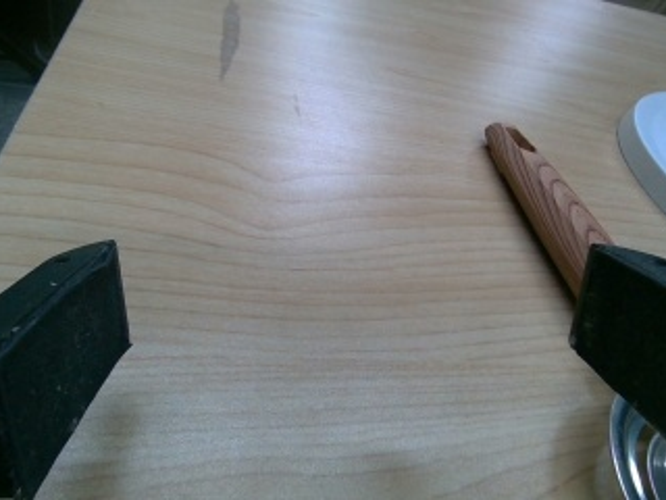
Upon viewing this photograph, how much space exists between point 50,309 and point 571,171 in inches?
9.43

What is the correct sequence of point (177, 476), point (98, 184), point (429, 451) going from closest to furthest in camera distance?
point (177, 476) < point (429, 451) < point (98, 184)

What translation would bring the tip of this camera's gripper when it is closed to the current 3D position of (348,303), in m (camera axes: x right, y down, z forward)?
(0.003, 0.009, 0.028)

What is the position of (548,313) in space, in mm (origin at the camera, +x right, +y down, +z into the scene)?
(75, 22, 164)

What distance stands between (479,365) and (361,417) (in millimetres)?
44

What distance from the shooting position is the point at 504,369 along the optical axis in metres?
0.143

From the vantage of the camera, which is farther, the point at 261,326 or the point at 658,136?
the point at 658,136

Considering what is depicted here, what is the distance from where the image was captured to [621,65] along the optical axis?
1.204 ft

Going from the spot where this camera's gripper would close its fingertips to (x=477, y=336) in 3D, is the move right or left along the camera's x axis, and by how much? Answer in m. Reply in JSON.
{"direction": "right", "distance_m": 0.044}

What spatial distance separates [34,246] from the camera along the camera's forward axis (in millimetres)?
123

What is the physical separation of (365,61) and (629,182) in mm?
153

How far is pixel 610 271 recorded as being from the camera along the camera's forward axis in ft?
0.290

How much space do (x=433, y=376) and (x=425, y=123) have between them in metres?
0.135

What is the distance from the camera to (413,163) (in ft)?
0.658

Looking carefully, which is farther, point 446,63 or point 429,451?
point 446,63

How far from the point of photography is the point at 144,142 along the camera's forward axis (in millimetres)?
163

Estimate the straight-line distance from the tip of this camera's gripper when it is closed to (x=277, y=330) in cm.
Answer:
2.8

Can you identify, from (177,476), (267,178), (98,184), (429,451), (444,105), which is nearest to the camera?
(177,476)

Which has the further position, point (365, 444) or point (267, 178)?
point (267, 178)

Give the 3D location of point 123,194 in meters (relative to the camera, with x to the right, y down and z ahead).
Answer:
(-0.069, -0.018, 0.145)

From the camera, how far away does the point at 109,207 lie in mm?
140

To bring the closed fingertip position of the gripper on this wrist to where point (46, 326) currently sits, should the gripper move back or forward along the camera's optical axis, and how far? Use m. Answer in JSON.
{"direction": "back", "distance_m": 0.054}

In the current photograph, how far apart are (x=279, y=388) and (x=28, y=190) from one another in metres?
0.100

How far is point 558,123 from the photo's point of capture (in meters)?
0.267

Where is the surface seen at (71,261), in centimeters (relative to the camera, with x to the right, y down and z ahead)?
(-4.4, 0.2, 7.3)

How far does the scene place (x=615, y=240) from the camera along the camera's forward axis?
0.675 ft

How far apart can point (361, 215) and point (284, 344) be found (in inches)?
2.48
